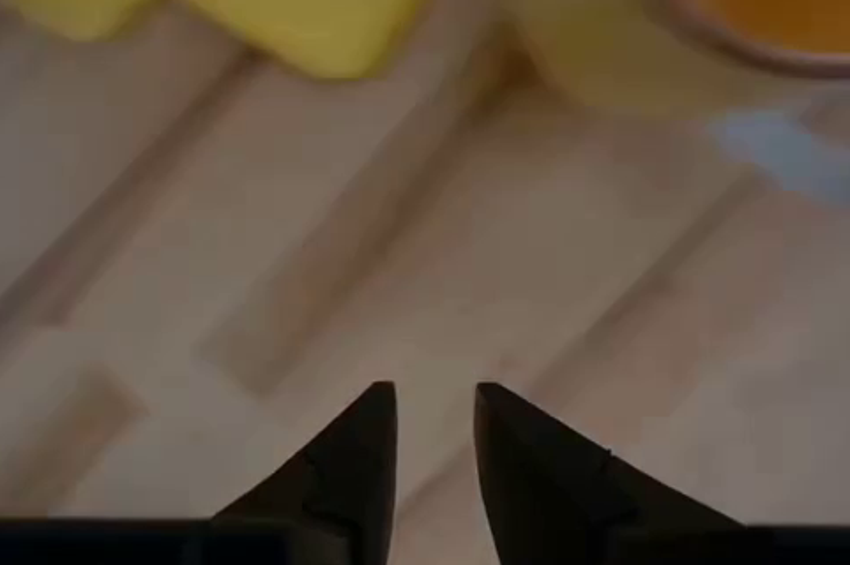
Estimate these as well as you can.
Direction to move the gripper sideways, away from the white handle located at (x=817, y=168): left.
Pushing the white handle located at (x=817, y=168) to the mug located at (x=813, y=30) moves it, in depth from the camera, closer
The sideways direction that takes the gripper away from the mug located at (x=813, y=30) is left.
